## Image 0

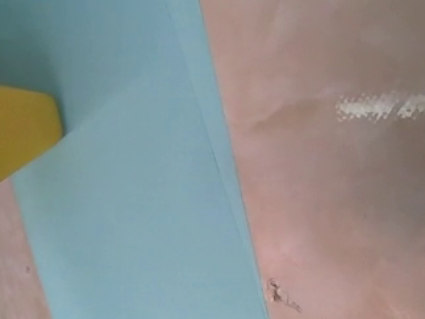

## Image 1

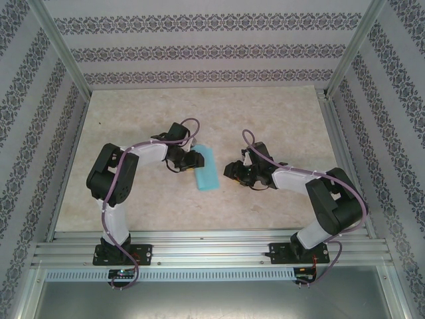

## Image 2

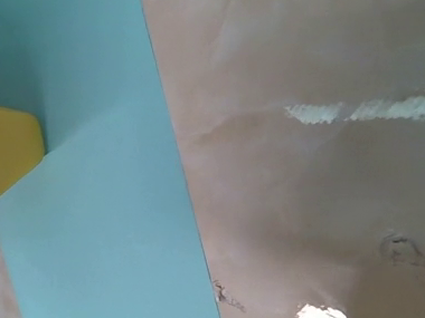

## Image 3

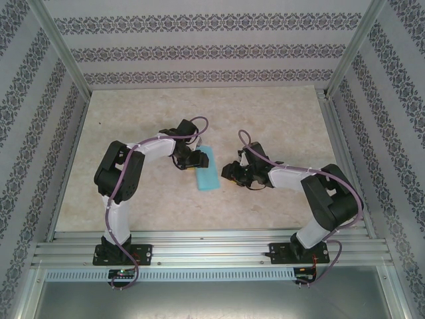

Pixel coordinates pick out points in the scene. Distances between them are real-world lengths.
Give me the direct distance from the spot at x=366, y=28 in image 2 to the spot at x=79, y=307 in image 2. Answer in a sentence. The spot at x=79, y=307 in image 2 lies at a distance from the spot at x=366, y=28 in image 2 of about 15.5 centimeters.
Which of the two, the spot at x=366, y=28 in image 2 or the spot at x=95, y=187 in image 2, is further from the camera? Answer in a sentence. Between the spot at x=95, y=187 in image 2 and the spot at x=366, y=28 in image 2, the one that lies farther from the camera is the spot at x=95, y=187 in image 2.
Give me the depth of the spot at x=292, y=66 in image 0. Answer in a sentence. The spot at x=292, y=66 in image 0 appears at a camera distance of 12.2 centimeters.
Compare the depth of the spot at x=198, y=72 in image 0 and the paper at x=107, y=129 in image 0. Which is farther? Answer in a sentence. Depth comparison of the spot at x=198, y=72 in image 0 and the paper at x=107, y=129 in image 0: the farther is the paper at x=107, y=129 in image 0.
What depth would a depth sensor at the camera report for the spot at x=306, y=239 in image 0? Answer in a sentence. The estimated depth of the spot at x=306, y=239 in image 0 from the camera is 12.6 centimeters.
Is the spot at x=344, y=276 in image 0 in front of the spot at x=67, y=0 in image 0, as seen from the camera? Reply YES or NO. YES
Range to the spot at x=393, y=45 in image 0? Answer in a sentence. The depth of the spot at x=393, y=45 in image 0 is 10.2 centimeters.
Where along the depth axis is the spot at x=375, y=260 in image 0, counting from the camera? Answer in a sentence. Relative to the camera, the spot at x=375, y=260 in image 0 sits at a depth of 11.1 centimeters.
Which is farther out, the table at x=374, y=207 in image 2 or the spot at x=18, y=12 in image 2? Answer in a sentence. From the camera's viewpoint, the farther of the table at x=374, y=207 in image 2 and the spot at x=18, y=12 in image 2 is the spot at x=18, y=12 in image 2.
